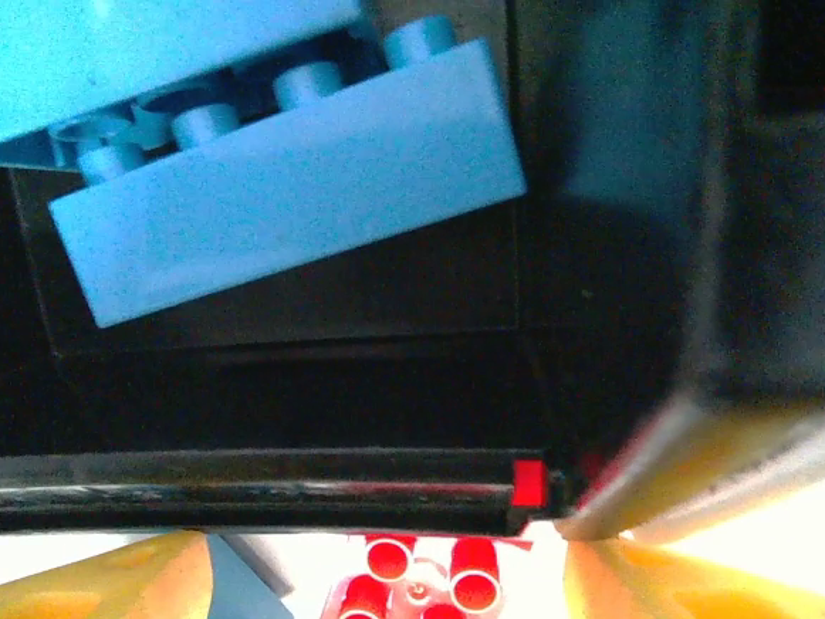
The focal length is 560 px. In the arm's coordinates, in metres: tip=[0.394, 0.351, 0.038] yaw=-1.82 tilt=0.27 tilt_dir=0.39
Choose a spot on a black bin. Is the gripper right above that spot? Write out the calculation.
Black bin: at (286, 476)
Where the gripper would land: (393, 534)
Offset right in the picture ≈ -0.011 m
Offset up in the picture ≈ 0.022 m
Picture right, in the arm's axes = (cos(yaw), sin(yaw)) = (cos(-1.82), sin(-1.82)) = (-0.247, -0.969)
Picture up, in the arm's axes = (-sin(yaw), cos(yaw)) = (0.969, -0.247)
Move = offset right × picture right + offset up × picture up = -0.011 × (-0.247, -0.969) + 0.022 × (0.969, -0.247) = (0.024, 0.005) m
New position = tip + move = (0.394, 0.351) + (0.024, 0.005) = (0.418, 0.356) m
Distance to move = √(0.024² + 0.005²) = 0.025 m
Lined up (within 0.02 m)? 0.025 ≥ 0.02, so no
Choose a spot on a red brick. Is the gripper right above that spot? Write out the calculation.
Red brick: at (419, 604)
Where the gripper would land: (393, 534)
Offset right in the picture ≈ 0.004 m
Offset up in the picture ≈ -0.016 m
Picture right, in the arm's axes = (cos(yaw), sin(yaw)) = (cos(-1.82), sin(-1.82)) = (-0.247, -0.969)
Picture up, in the arm's axes = (-sin(yaw), cos(yaw)) = (0.969, -0.247)
Move = offset right × picture right + offset up × picture up = 0.004 × (-0.247, -0.969) + (-0.016) × (0.969, -0.247) = (-0.016, 0.000) m
New position = tip + move = (0.394, 0.351) + (-0.016, 0.000) = (0.378, 0.351) m
Distance to move = √((-0.016)² + 0.000²) = 0.016 m
Lined up (within 0.02 m)? 0.016 < 0.02, so yes
